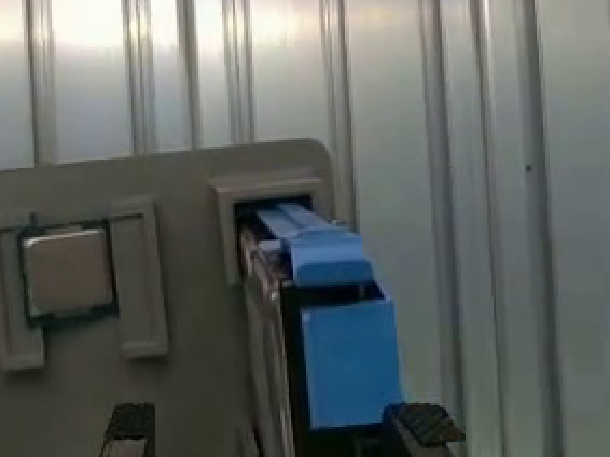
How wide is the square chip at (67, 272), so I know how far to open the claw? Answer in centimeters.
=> The width across the square chip at (67, 272) works out to 3 cm.
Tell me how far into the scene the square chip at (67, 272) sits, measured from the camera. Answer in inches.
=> The square chip at (67, 272) has a depth from the camera of 13 in.
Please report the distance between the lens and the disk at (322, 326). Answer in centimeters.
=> In camera coordinates, the disk at (322, 326) has a depth of 19 cm.
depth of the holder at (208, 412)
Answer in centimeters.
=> From the lens, the holder at (208, 412) is about 33 cm away.
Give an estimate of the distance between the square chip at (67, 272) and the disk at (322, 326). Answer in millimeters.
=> The square chip at (67, 272) and the disk at (322, 326) sit about 161 mm from each other.
